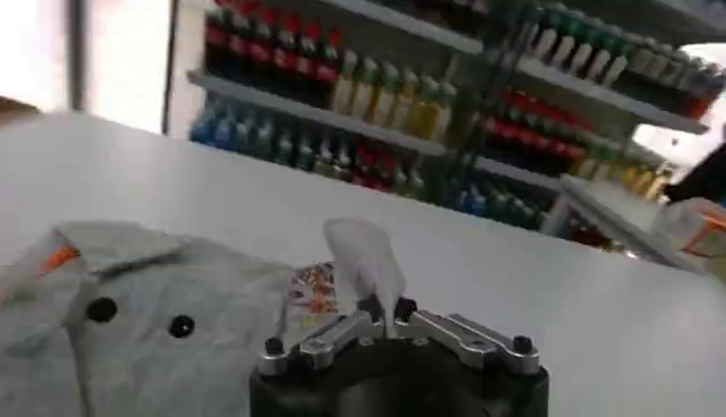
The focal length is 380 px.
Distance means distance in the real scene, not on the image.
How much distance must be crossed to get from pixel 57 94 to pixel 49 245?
1.989m

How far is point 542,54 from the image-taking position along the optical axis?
4.209 ft

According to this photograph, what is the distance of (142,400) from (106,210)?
0.209m

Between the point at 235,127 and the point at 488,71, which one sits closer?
the point at 488,71

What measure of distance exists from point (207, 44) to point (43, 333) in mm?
1152

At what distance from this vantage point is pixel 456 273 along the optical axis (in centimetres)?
43.8

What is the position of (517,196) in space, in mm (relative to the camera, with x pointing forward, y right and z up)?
(1573, 647, 71)

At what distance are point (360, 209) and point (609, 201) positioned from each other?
0.955 m

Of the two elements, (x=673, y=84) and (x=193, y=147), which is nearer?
(x=193, y=147)

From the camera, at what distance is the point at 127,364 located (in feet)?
0.717

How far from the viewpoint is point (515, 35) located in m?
1.093

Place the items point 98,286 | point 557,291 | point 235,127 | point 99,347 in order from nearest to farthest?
1. point 99,347
2. point 98,286
3. point 557,291
4. point 235,127

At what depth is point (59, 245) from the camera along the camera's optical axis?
0.926 feet

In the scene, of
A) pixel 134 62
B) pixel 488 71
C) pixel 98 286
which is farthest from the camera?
pixel 134 62

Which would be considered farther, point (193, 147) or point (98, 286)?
point (193, 147)

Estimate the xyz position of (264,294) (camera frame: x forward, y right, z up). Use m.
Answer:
(0.295, -0.078, -0.064)

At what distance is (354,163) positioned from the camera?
4.496 ft

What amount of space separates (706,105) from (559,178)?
642mm

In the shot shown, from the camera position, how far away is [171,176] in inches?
16.97

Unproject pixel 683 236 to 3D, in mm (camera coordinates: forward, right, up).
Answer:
(889, 765, -55)

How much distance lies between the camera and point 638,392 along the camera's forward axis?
13.71 inches

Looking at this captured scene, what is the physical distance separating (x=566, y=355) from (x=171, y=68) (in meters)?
1.183

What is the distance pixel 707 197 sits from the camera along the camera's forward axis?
1.226m
